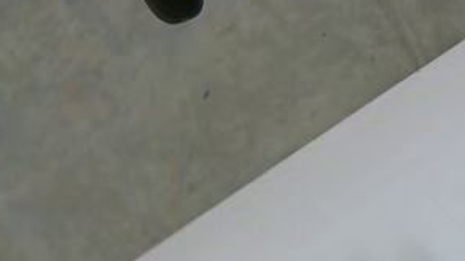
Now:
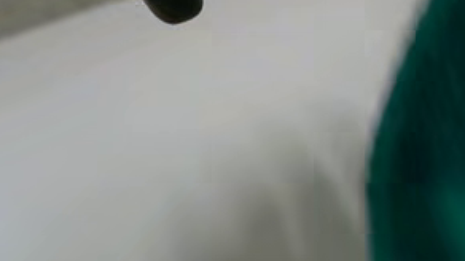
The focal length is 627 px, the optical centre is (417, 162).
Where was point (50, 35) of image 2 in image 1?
[216, 223]
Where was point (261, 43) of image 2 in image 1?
[401, 211]
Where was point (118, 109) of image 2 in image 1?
out of view
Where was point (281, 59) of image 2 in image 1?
[422, 225]
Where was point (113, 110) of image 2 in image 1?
out of view
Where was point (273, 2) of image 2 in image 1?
[396, 165]
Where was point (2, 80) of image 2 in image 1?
out of view
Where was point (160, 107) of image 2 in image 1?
out of view
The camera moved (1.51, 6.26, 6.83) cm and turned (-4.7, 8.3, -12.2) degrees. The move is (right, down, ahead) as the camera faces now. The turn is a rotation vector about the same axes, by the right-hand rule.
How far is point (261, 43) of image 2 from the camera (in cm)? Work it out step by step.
Match in image 1: (401, 211)
Lens distortion: small
Without the rotation = (401, 211) rotated by (4.7, -8.3, 12.2) degrees = (305, 146)
Disparity in y = 146 − 43 = 103 px
Pixels from centre = 146 − 162 = -16 px
Depth = (focal length × move down − pixels from centre × move ahead) / disparity = (627 × 6.26 − (-16) × 6.83) / 103 = (3925.02 − (-109.28)) / 103 = 4034.3 / 103 = 39.2 cm
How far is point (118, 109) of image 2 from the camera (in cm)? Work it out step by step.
Match in image 1: out of view, so can't triangulate
Depth by eye ≈ 36.3 cm
